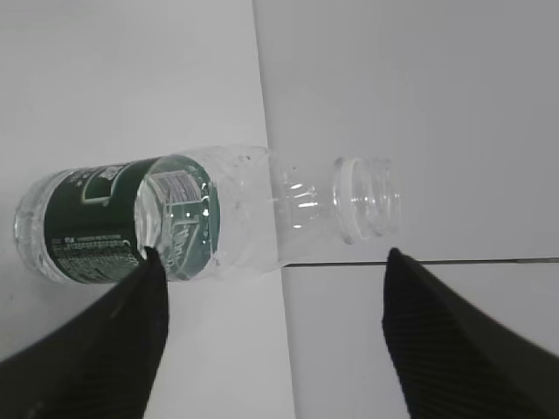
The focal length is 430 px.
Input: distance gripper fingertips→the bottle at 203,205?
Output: 7.0 cm
